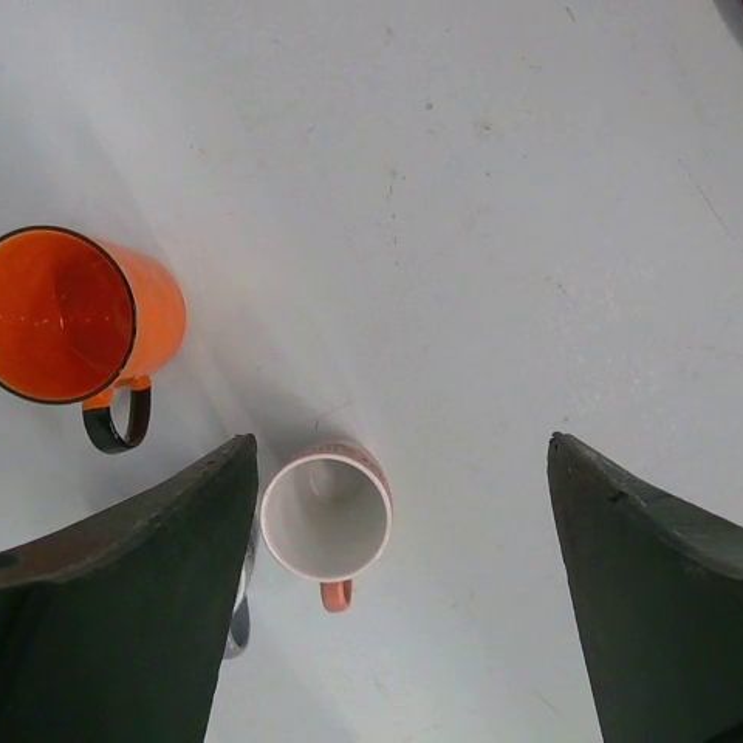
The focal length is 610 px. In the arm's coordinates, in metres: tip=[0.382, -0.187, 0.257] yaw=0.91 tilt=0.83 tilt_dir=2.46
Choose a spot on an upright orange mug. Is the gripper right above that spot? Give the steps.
Upright orange mug: at (58, 318)
Going straight down, the gripper lands at: (402, 382)
Gap right in the image ≈ -0.212 m
Gap up in the image ≈ 0.044 m
Image right, in the arm's axes = (cos(yaw), sin(yaw)) = (cos(0.91), sin(0.91)) = (0.614, 0.790)
Image up, in the arm's axes = (-sin(yaw), cos(yaw)) = (-0.790, 0.614)
Move = gap right * image right + gap up * image up = -0.212 * (0.614, 0.790) + 0.044 * (-0.790, 0.614) = (-0.165, -0.140) m
Target = tip + move = (0.382, -0.187) + (-0.165, -0.140) = (0.217, -0.327) m
Length of the move = sqrt((-0.165)^2 + (-0.140)^2) = 0.216 m
Lined up (within 0.02 m)? 0.216 >= 0.02, so no
